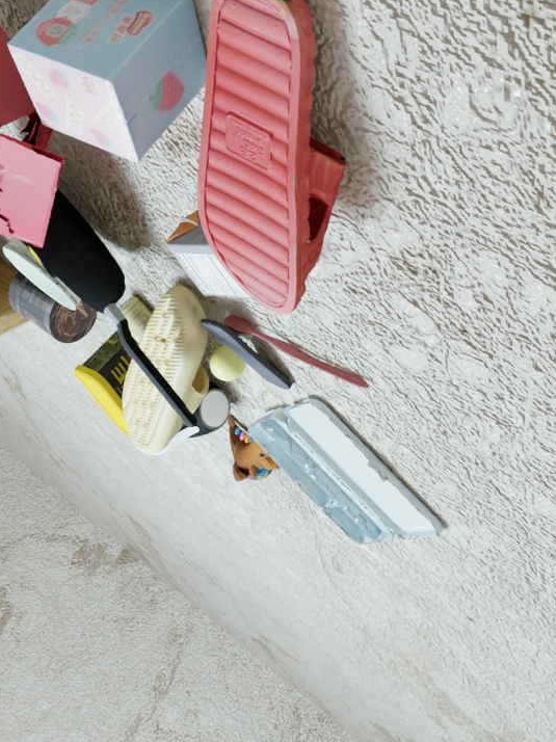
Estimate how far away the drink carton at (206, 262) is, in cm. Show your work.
Edge pixels: (188, 214), (242, 298)
Actual size across the view ≈ 8.5 cm
Size in the image = √((242 − 188)² + (298 − 214)²) = 100 px
Focal length ≈ 950 px
Distance from the camera = focal length × actual size / size in the image = 950 × 8.5 / 100 = 80.8 cm
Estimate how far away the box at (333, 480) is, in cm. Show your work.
Edge pixels: (277, 407), (405, 539)
Actual size across the view ≈ 20.8 cm
Size in the image = √((405 − 277)² + (539 − 407)²) = 184 px
Distance from the camera = focal length × actual size / size in the image = 950 × 20.8 / 184 = 107.4 cm
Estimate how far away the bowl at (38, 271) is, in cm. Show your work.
Edge pixels: (6, 240), (76, 310)
Actual size across the view ≈ 12.3 cm
Size in the image = √((76 − 6)² + (310 − 240)²) = 99 px
Distance from the camera = focal length × actual size / size in the image = 950 × 12.3 / 99 = 118.0 cm
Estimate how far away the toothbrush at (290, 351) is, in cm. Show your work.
Edge pixels: (226, 318), (367, 387)
Actual size across the view ≈ 15.5 cm
Size in the image = √((367 − 226)² + (387 − 318)²) = 157 px
Distance from the camera = focal length × actual size / size in the image = 950 × 15.5 / 157 = 93.8 cm
